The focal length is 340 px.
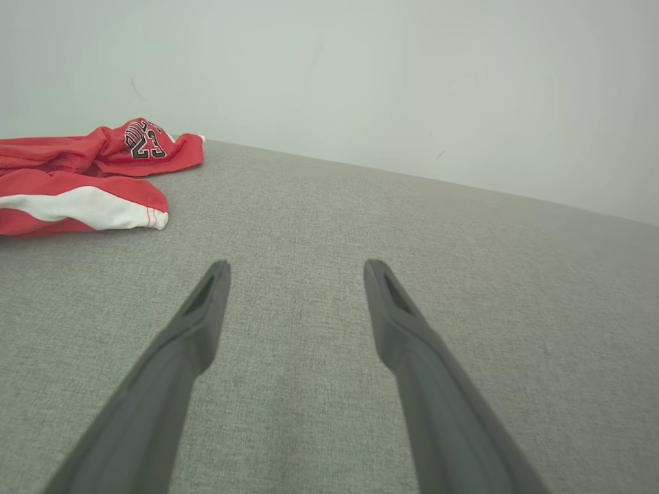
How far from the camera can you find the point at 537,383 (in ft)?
0.721

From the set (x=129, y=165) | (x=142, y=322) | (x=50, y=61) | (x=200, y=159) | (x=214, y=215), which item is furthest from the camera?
(x=50, y=61)

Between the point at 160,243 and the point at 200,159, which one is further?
the point at 200,159

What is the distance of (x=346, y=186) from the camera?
0.391 meters

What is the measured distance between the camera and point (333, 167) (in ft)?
1.485

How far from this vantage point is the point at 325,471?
0.159 meters

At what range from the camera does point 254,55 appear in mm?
561

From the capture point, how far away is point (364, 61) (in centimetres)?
57.7

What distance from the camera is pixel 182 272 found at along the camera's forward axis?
0.739 feet

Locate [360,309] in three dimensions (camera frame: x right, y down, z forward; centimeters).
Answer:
(2.1, 4.4, 23.2)

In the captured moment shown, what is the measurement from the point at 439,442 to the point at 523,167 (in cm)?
74.9

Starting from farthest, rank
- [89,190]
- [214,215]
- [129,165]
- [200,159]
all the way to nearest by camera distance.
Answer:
[200,159]
[129,165]
[214,215]
[89,190]

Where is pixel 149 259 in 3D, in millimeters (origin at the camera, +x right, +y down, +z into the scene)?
(-131, 9, 228)

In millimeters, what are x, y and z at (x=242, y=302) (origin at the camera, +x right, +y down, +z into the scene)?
(-58, 37, 217)

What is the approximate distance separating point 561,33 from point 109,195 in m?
0.711

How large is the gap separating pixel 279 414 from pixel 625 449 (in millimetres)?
209

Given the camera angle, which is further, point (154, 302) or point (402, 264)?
point (402, 264)

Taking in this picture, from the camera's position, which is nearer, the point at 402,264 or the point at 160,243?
the point at 160,243

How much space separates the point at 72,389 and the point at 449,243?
30.8 cm

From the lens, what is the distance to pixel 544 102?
2.054 ft

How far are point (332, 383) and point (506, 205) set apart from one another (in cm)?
37.4

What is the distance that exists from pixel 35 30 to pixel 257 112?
40.9 cm

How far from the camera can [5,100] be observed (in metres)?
0.564
